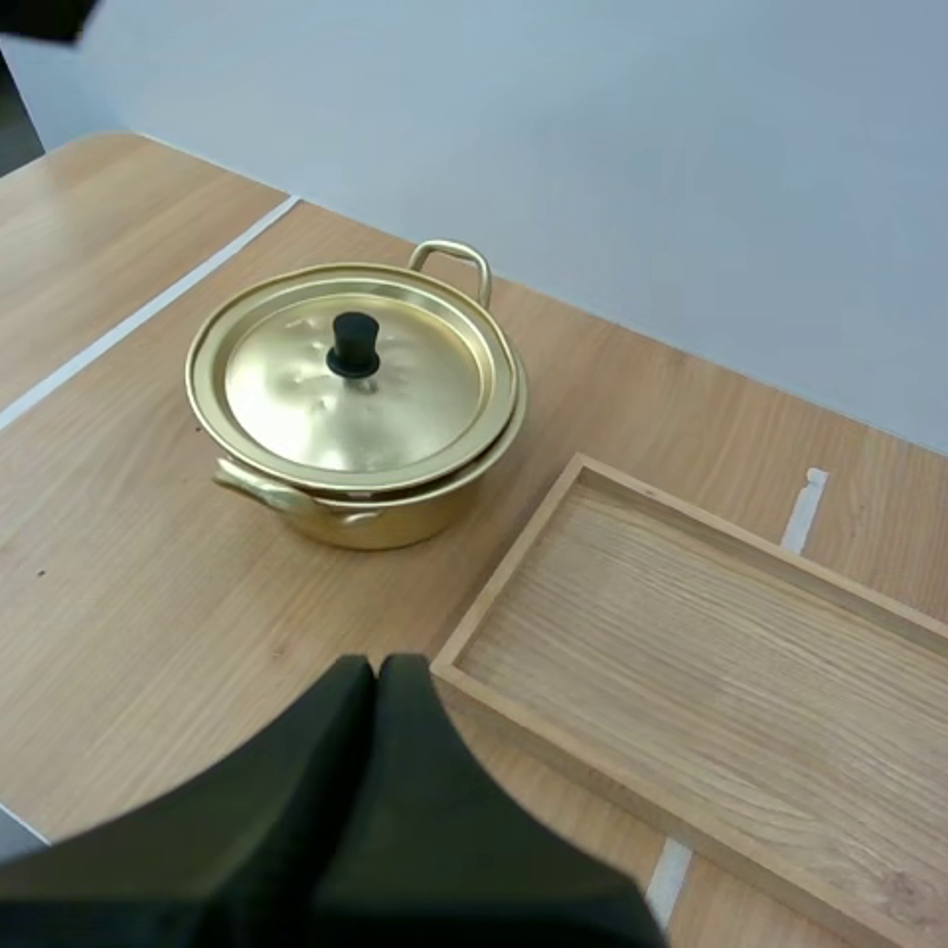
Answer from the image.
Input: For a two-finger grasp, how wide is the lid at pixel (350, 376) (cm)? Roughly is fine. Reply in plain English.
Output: To fit around the lid at pixel (350, 376), the fingers should spread 17cm.
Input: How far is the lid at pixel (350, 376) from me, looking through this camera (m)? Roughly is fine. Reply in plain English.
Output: The camera is separated from the lid at pixel (350, 376) by 0.39m.
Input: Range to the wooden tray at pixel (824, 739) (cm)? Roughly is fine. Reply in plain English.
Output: The wooden tray at pixel (824, 739) sits 36cm from the camera.
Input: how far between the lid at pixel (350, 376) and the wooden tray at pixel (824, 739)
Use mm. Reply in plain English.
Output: In the real scene, the lid at pixel (350, 376) and the wooden tray at pixel (824, 739) are separated by 287mm, point to point.
